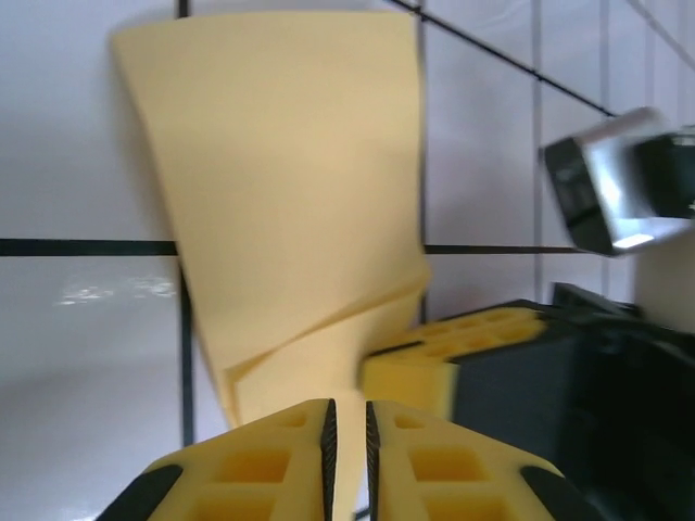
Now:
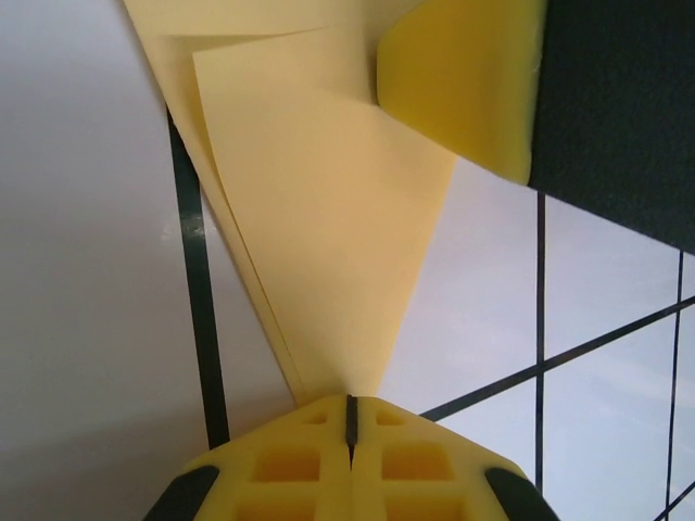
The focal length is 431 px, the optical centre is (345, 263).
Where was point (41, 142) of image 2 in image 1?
[107, 371]
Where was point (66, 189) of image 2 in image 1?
[117, 397]
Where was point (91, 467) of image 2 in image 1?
out of view
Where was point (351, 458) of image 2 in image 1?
on the gripper
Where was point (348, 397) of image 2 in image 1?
on the gripper
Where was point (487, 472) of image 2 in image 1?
on the gripper
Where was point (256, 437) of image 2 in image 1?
on the gripper
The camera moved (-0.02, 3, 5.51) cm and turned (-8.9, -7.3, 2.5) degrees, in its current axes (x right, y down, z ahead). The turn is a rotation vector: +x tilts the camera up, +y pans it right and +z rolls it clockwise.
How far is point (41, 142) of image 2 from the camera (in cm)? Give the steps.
In image 1: (107, 371)
Lens distortion: small
With the camera's turn undone = (107, 371) rotated by (8.9, 7.3, -2.5) degrees = (183, 306)
Shift in y = 306 - 142 = 164 px
Pixels from centre = 306 - 263 = 43 px
Depth = (focal length * move down - pixels from centre * move ahead) / shift = (431 * 3 - 43 * 5.51) / 164 = (1293 - 236.93) / 164 = 1056.07 / 164 = 6.4 cm
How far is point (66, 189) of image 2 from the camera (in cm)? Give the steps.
In image 1: (117, 397)
Lens distortion: small
With the camera's turn undone = (117, 397) rotated by (8.9, 7.3, -2.5) degrees = (194, 329)
Shift in y = 329 - 189 = 140 px
Pixels from centre = 329 - 263 = 66 px
Depth = (focal length * move down - pixels from centre * move ahead) / shift = (431 * 3 - 66 * 5.51) / 140 = (1293 - 363.66) / 140 = 929.34 / 140 = 6.6 cm
